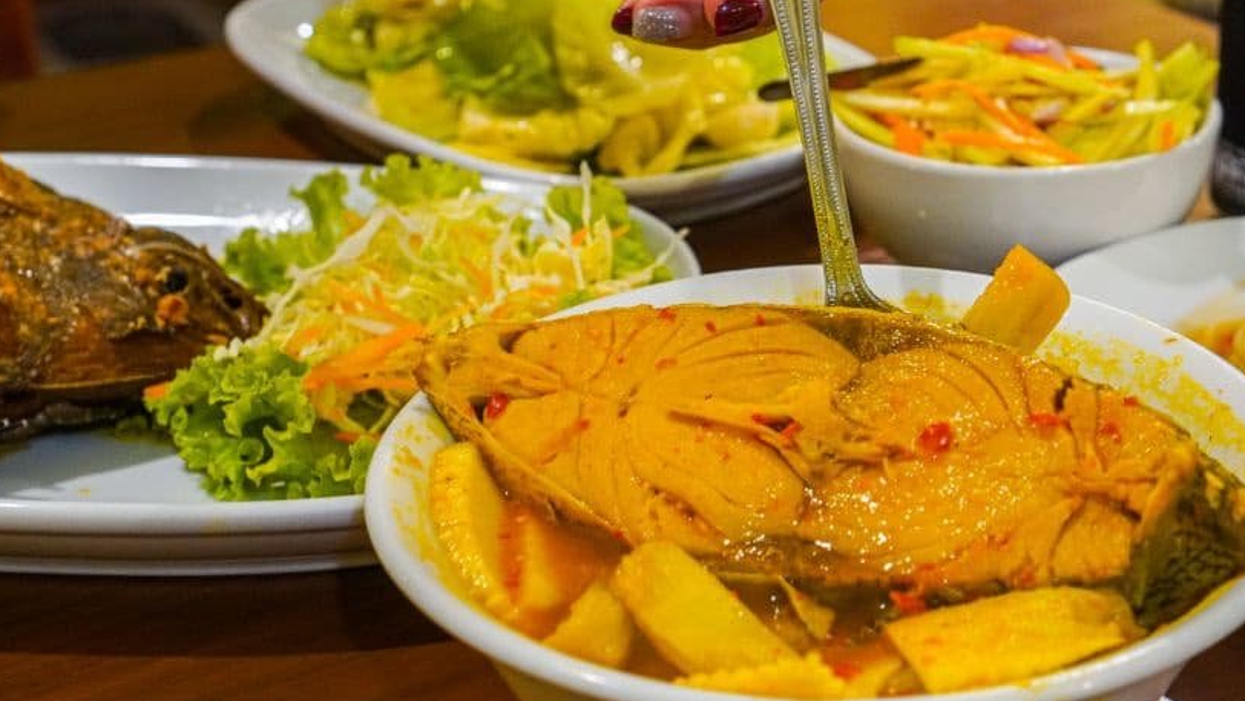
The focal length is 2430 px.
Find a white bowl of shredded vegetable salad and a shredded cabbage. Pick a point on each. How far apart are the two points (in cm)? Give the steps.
White bowl of shredded vegetable salad: at (1024, 148), depth ≈ 62.7 cm
Shredded cabbage: at (379, 313), depth ≈ 59.0 cm
Gap in the image plane ≈ 16.7 cm
Depth gap = 62.7 - 59.0 = 3.7 cm
Total distance = sqrt(gap in the image plane^2 + depth gap^2) = sqrt(16.7^2 + 3.7^2) = 17.1 cm
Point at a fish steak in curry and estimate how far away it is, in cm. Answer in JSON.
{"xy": [848, 453], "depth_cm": 45.5}
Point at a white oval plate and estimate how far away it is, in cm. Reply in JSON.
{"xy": [348, 103], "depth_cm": 77.1}
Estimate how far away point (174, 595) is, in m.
0.52
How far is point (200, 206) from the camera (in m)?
0.68
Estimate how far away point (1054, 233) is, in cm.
61.4
